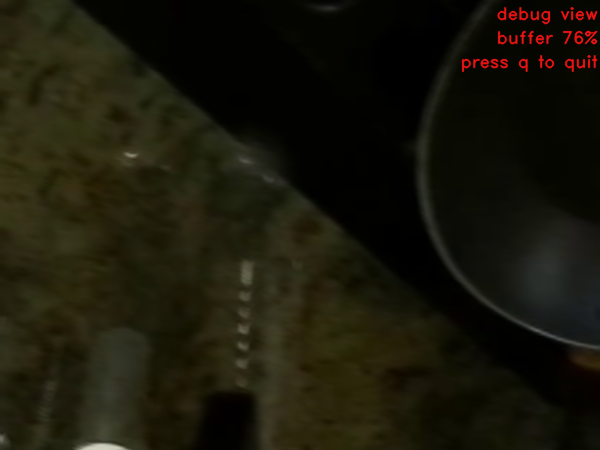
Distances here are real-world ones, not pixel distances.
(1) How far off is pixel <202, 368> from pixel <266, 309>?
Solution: ~0.059 m
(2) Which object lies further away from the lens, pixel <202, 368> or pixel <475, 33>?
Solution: Probably pixel <202, 368>.
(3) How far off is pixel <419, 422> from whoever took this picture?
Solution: Around 0.610 m.
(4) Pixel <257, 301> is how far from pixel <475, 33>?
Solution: The distance is about 0.250 m.
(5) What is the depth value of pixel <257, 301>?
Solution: It's roughly 0.542 m from the lens.
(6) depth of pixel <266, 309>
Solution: Roughly 0.547 m.
